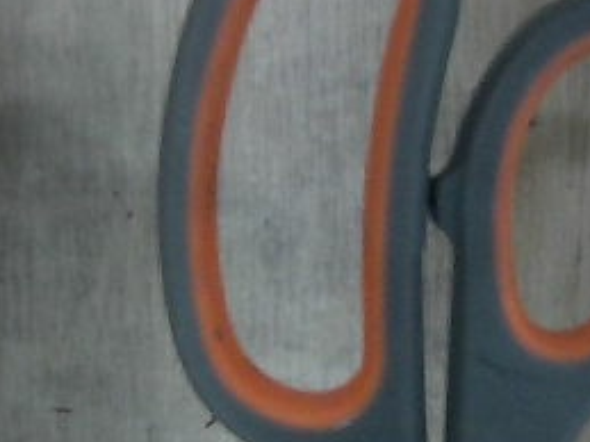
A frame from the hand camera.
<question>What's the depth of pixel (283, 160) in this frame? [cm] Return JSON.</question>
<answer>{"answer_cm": 20.6}</answer>
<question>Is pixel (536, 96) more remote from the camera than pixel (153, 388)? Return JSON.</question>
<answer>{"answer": false}</answer>
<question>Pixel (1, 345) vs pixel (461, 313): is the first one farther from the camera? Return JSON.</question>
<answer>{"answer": true}</answer>
